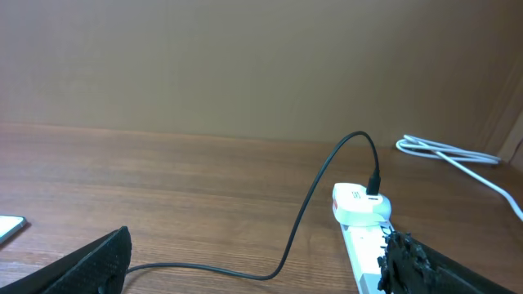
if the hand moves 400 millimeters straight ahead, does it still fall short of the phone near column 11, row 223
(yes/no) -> No.
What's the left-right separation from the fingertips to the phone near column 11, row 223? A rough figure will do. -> Left: 314 millimeters.
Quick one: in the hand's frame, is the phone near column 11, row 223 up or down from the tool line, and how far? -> Down: 156 millimeters.
